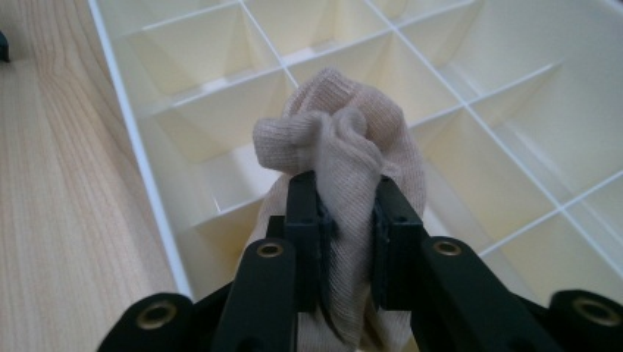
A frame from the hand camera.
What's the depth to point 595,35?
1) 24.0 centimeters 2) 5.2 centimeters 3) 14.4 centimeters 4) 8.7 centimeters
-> 3
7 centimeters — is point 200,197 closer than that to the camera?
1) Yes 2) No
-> 2
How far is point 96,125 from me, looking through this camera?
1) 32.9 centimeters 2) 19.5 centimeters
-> 2
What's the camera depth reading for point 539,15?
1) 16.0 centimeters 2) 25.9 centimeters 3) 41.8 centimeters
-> 1
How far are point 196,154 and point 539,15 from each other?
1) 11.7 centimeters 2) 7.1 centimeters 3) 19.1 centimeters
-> 3
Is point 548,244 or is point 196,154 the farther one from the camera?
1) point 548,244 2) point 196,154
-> 2
